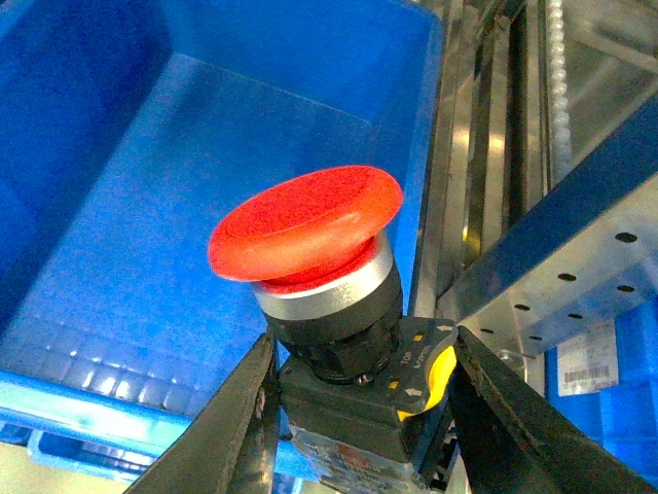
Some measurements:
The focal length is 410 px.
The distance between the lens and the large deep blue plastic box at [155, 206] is 432 millimetres.
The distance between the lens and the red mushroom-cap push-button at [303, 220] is 68 millimetres.
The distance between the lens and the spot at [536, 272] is 282 millimetres.
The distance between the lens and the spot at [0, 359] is 331 millimetres.
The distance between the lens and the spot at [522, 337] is 364 millimetres.
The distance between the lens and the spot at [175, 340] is 374 millimetres.
